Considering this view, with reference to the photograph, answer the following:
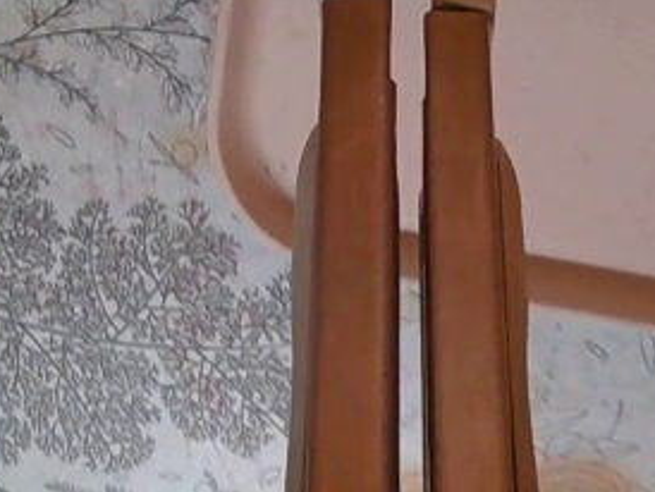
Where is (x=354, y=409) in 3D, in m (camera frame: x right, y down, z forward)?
(0.002, 0.014, 0.080)

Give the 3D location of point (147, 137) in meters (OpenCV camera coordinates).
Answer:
(-0.046, -0.028, 0.246)

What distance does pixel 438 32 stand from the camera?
9.4cm

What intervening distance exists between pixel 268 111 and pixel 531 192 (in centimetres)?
6.9

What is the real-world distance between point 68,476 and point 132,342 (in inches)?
1.91

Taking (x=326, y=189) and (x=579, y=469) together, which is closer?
(x=326, y=189)

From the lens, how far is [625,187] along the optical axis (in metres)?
0.227

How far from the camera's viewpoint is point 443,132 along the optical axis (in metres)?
0.090

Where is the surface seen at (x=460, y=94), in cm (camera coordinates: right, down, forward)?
(1.3, -1.5, 9.1)

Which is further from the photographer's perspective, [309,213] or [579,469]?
[579,469]

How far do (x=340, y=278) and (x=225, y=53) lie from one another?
0.517ft

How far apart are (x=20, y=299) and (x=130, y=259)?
0.114 feet

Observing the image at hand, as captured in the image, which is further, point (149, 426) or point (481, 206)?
point (149, 426)

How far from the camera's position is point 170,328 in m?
0.258

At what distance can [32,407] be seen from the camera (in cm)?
27.1

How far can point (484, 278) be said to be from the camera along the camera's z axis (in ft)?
0.276

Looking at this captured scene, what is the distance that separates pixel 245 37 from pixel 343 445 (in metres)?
0.169

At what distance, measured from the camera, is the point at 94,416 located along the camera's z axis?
0.268m

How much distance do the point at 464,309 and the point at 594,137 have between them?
15.5 centimetres

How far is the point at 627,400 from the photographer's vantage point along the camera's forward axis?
9.59 inches

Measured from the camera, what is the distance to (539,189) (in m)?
0.231
